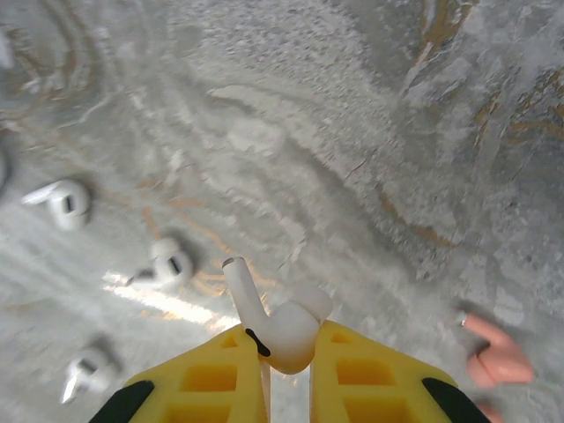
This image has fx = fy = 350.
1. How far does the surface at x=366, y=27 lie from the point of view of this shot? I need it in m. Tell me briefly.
0.134 m from the camera.
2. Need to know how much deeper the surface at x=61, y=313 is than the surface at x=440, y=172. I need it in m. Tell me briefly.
0.034 m, approximately.
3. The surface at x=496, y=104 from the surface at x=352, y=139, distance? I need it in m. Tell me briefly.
Around 0.055 m.
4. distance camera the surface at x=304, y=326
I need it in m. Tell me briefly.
0.083 m.
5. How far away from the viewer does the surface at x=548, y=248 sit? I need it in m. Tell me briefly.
Roughly 0.132 m.
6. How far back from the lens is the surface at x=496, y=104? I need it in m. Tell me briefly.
The depth is 0.130 m.
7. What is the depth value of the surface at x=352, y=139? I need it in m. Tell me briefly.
That's 0.140 m.
